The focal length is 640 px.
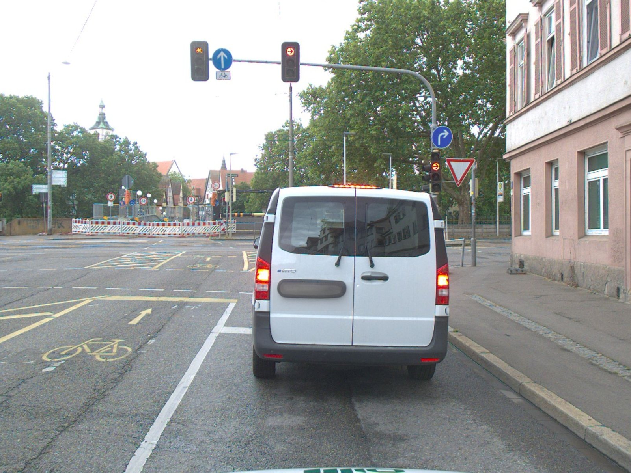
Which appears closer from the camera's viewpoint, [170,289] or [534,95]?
[170,289]

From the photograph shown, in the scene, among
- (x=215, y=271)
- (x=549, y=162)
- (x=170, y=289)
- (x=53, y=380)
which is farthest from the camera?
(x=215, y=271)

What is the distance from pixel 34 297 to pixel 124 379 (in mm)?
6616

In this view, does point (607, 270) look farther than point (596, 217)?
No

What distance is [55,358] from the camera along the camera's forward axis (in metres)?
7.27

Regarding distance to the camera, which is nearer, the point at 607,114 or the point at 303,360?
the point at 303,360

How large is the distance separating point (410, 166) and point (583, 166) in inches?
1386

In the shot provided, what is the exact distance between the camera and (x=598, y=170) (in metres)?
13.7

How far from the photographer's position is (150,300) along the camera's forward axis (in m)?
12.1

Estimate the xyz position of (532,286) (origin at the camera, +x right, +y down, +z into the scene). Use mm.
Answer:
(4992, 1099, 14580)

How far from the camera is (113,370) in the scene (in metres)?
6.65

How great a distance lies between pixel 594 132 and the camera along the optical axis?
13328 mm

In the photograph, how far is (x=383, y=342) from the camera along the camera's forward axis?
5.69 m

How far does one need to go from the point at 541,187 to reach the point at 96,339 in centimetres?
1243

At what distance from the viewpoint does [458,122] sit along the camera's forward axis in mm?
43261

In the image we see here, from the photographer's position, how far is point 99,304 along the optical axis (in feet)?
37.6

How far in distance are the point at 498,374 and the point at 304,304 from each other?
246 cm

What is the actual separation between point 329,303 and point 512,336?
394 cm

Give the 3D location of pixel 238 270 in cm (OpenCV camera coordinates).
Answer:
(-227, 95, 1889)

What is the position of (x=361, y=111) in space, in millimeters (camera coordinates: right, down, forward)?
(3073, -7947, 42402)

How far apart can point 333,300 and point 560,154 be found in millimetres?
11600

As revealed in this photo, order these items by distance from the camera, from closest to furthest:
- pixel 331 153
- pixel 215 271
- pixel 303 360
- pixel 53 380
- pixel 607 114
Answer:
pixel 303 360, pixel 53 380, pixel 607 114, pixel 215 271, pixel 331 153

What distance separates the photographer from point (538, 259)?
17.1 metres
